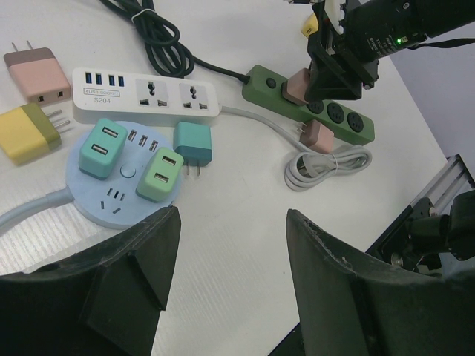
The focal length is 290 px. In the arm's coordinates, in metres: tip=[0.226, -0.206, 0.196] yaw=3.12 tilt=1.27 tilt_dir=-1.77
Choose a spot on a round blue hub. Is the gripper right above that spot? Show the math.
Round blue hub: at (111, 200)
Going straight down, the gripper lands at: (153, 246)
Error right in the image ≈ -0.049 m
Error up in the image ≈ 0.036 m
Image right, in the arm's axes = (cos(yaw), sin(yaw)) = (cos(3.12), sin(3.12)) = (-1.000, 0.022)
Image up, in the arm's axes = (-sin(yaw), cos(yaw)) = (-0.022, -1.000)
Move = error right × image right + error up × image up = -0.049 × (-1.000, 0.022) + 0.036 × (-0.022, -1.000) = (0.048, -0.037) m
New position = tip + move = (0.226, -0.206) + (0.048, -0.037) = (0.274, -0.243) m
Distance to move = √(0.048² + (-0.037)²) = 0.061 m
Lined up (within 0.02 m)? 0.061 ≥ 0.02, so no
